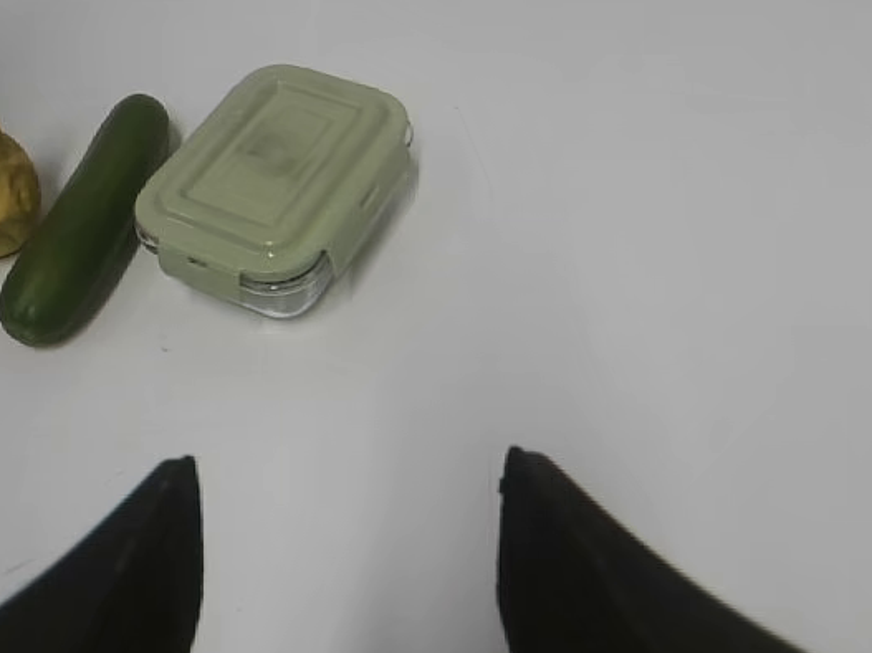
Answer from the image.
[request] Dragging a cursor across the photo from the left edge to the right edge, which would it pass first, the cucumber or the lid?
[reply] The cucumber
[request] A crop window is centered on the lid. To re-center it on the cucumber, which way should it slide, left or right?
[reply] Left
